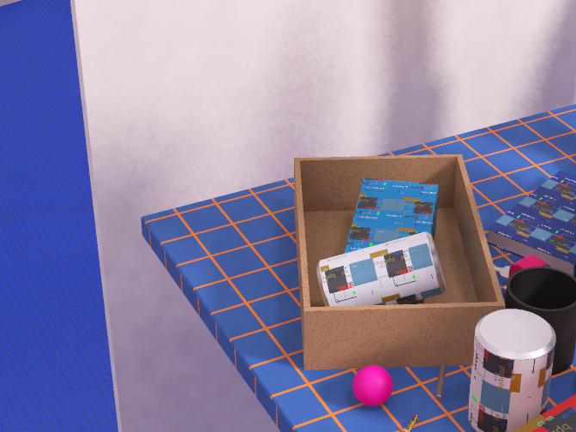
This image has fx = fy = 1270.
Q1. Distance of the can located at (383, 273) from the lens? Round it.
A1. About 1.3 m.

Q2. Give me the depth of the book located at (554, 223). Round it.
A2. About 1.5 m.

Q3. So how far away from us is the spot at (188, 277) in this picture? Round it.
A3. About 1.4 m.

Q4. I want to know how far the ball located at (372, 385) is from the camera. Round it.
A4. About 1.2 m.

